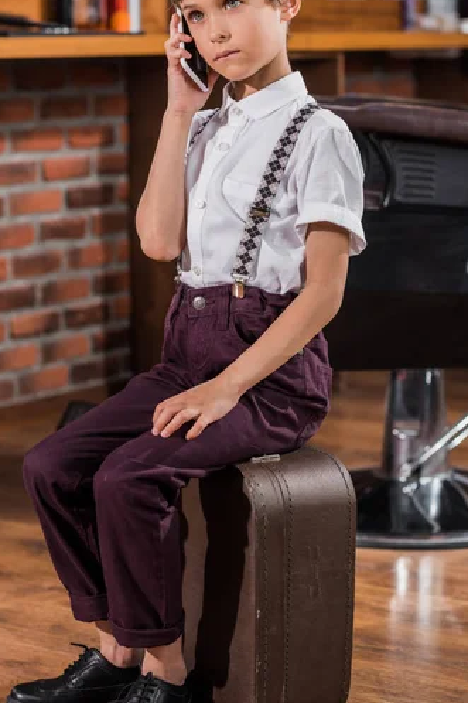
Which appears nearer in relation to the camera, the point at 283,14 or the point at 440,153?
the point at 283,14

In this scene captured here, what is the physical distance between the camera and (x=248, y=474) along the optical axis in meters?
2.75

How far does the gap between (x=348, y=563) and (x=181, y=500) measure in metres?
0.24

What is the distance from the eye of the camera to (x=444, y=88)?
23.3 ft

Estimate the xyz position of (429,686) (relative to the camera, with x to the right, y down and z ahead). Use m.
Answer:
(0.27, 0.47, 3.11)

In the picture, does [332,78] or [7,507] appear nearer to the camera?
[7,507]

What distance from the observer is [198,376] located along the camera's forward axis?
285cm

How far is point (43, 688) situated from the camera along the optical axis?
293cm

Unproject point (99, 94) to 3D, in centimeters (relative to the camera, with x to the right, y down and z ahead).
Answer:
(-35, -66, 574)

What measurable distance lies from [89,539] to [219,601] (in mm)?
184

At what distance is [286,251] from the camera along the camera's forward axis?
2806mm

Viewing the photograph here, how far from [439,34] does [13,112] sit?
4.94ft

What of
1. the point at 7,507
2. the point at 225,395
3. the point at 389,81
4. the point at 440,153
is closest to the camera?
the point at 225,395

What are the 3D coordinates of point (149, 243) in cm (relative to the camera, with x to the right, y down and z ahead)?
(-11, -14, 294)

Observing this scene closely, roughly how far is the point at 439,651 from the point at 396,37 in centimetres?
311

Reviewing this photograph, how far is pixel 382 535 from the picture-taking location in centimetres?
414

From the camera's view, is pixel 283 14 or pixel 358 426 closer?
pixel 283 14

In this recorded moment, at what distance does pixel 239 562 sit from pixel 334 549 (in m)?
0.14

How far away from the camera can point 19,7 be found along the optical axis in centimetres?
525

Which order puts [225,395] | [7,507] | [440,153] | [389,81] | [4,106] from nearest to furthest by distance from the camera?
1. [225,395]
2. [440,153]
3. [7,507]
4. [4,106]
5. [389,81]

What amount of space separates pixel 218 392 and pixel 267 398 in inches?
4.3

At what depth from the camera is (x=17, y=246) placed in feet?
18.1

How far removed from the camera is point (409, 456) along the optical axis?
4.40 m
